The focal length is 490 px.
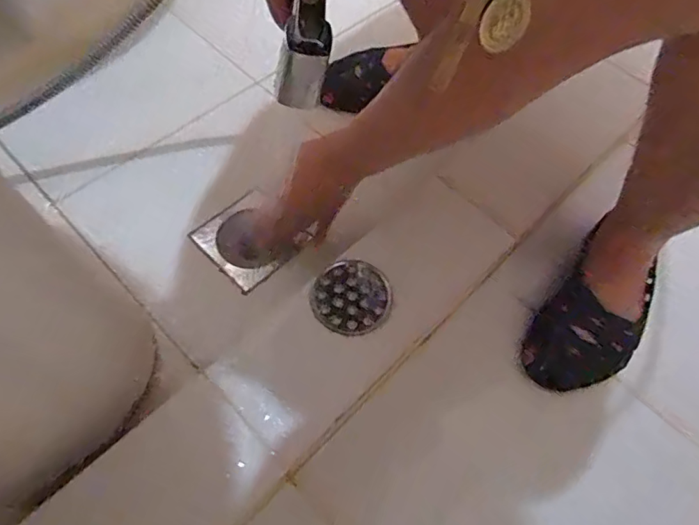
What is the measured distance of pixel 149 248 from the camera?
54.4cm

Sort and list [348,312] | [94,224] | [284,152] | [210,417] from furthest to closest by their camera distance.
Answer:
[210,417] → [284,152] → [94,224] → [348,312]

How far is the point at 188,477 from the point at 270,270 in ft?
0.998

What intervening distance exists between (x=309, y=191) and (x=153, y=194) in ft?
0.600

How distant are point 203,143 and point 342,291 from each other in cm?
30.6

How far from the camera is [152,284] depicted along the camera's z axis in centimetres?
52.6

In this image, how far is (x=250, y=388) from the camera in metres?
0.409

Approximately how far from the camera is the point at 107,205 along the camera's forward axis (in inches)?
22.22

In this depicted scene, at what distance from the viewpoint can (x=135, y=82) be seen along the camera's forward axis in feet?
2.276

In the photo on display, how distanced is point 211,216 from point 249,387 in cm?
23.8

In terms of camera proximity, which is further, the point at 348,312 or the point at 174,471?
the point at 174,471

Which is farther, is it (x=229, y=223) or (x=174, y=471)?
(x=174, y=471)

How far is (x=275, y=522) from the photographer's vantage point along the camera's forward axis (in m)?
0.606

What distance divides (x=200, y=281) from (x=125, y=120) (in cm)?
31.0

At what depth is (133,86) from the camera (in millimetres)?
693

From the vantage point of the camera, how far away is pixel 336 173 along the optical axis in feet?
1.884

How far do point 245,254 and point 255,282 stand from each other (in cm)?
3.9

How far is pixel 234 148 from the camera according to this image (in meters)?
0.614

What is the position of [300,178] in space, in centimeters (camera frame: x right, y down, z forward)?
(-5.8, -9.8, 58.2)

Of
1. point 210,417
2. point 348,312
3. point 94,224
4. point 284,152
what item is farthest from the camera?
point 210,417

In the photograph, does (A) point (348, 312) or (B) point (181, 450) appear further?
(B) point (181, 450)

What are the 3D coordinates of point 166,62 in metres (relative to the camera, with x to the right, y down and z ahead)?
(-0.261, -0.284, 0.702)

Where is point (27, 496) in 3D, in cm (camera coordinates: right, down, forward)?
(-26.0, 18.8, 39.8)
